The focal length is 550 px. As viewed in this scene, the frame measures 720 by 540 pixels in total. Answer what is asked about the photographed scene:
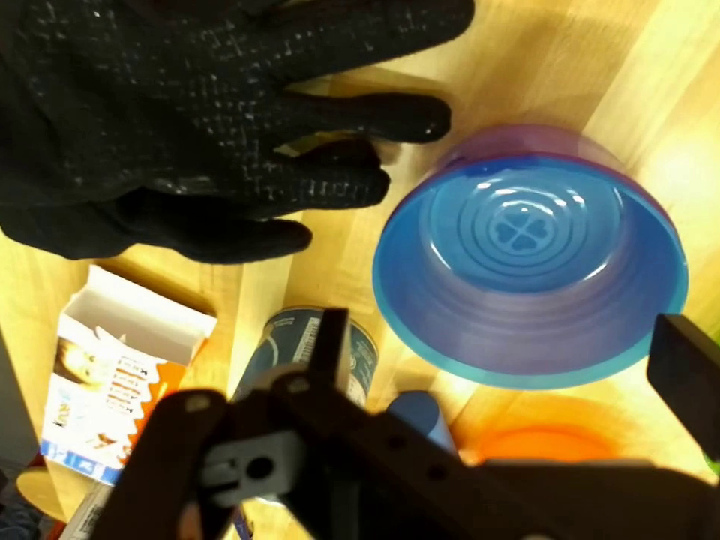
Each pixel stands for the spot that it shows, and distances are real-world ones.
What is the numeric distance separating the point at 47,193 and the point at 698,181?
278 mm

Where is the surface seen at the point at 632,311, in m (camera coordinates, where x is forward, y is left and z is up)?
(0.220, -0.113, -0.017)

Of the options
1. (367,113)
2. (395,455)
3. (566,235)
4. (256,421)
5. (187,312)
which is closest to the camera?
(395,455)

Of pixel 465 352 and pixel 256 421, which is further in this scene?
pixel 465 352

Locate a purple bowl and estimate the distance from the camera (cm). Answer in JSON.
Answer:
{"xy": [536, 139], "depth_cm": 19.7}

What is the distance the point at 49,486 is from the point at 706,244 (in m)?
1.81

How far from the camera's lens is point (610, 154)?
0.731 feet

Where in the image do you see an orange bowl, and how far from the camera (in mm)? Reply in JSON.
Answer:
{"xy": [544, 443], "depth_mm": 348}

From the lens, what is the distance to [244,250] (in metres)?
0.22

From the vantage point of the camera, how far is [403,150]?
25.0 cm

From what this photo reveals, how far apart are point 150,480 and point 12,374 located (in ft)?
10.17

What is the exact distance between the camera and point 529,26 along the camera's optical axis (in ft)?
0.67

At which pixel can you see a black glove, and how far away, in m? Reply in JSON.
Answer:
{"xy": [146, 127], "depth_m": 0.219}

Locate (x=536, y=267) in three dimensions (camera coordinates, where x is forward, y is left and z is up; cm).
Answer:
(25.4, -8.3, 0.1)

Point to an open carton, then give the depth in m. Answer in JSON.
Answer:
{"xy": [119, 376], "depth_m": 0.381}

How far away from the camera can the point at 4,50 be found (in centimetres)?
22.5

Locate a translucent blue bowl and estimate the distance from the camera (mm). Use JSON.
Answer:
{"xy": [530, 329], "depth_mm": 253}

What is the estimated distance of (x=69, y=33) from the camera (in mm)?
213

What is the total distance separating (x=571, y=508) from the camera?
8.1cm

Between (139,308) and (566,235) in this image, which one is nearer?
(566,235)

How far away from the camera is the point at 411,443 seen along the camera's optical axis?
8.9 cm

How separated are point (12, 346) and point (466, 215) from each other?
0.38 meters

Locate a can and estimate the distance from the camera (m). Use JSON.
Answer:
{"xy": [283, 340], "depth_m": 0.317}
